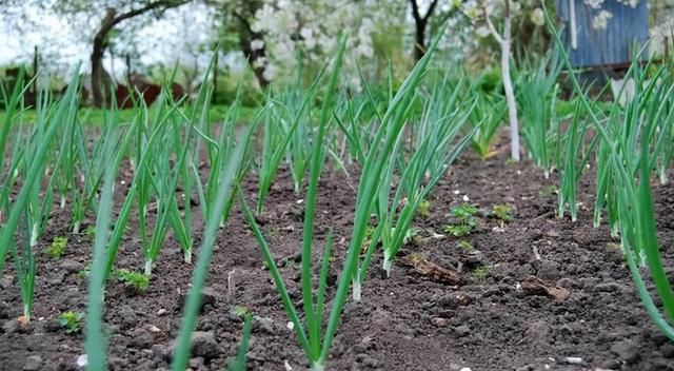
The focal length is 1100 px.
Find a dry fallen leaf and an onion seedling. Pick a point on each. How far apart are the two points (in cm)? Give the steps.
Dry fallen leaf: at (432, 270), depth ≈ 155.1 cm
Onion seedling: at (422, 168), depth ≈ 165.6 cm
Gap across the image ≈ 14.6 cm
Depth gap = 165.6 − 155.1 = 10.5 cm
Straight-line distance = √(gap across the image² + depth gap²) = √(14.6² + 10.5²) = 18.0 cm
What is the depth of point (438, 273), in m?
1.546
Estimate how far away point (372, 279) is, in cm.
154.1
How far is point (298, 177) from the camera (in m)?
2.050
